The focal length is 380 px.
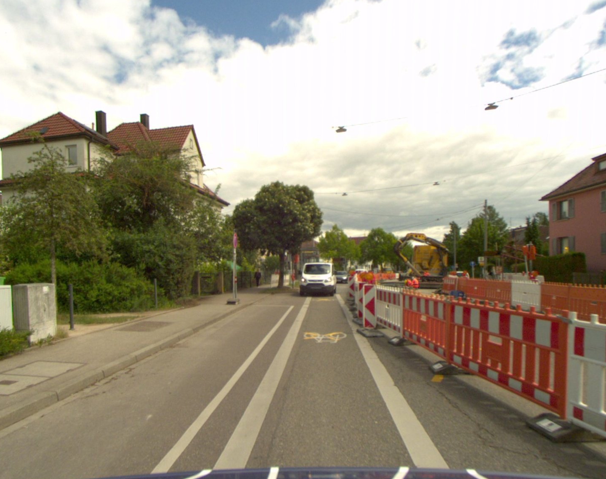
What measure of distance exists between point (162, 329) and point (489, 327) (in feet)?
26.3

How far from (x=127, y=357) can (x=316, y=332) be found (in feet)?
14.8

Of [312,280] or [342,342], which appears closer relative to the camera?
[342,342]

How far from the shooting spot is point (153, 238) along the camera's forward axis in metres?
14.7

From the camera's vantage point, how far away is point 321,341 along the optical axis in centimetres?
821

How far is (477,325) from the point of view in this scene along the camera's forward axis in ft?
16.0

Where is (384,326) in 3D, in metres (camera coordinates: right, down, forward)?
(1.85, 2.06, 9.03)

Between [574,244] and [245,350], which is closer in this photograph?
[245,350]

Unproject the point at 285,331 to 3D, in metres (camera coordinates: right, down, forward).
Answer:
(-0.54, 2.53, 10.28)

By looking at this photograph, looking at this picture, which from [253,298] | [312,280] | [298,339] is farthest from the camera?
[312,280]

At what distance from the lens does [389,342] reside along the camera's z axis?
7.87m

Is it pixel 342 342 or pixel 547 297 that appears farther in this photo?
pixel 547 297

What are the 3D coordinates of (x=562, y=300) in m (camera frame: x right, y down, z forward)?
(7.40, 1.79, 11.54)

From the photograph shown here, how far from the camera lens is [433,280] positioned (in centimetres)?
3142

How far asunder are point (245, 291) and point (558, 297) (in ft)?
60.1

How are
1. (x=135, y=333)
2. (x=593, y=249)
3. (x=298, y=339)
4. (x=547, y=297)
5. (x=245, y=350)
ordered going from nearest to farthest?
(x=245, y=350), (x=298, y=339), (x=135, y=333), (x=547, y=297), (x=593, y=249)

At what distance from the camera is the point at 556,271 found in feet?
92.3

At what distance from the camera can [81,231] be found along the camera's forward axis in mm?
10261

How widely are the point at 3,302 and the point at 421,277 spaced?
29874mm

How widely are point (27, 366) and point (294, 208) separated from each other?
18884 mm

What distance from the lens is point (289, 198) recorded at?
24.1 meters

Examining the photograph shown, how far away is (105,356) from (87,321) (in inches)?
171

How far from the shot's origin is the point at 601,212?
28.4 m
